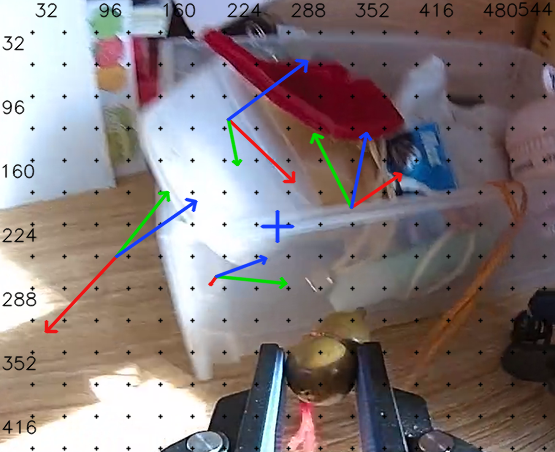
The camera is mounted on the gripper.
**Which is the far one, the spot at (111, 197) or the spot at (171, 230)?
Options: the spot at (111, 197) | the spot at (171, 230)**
the spot at (111, 197)

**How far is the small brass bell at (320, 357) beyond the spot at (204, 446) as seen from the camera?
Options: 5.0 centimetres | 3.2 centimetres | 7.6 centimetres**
3.2 centimetres

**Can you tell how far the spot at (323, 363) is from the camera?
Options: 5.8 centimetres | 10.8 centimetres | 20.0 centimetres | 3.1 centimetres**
10.8 centimetres

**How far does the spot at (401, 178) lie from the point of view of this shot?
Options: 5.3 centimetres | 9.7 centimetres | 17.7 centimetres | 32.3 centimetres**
17.7 centimetres

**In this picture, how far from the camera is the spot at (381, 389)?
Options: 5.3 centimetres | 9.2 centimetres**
9.2 centimetres

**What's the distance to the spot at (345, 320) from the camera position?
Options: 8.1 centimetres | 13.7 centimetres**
13.7 centimetres

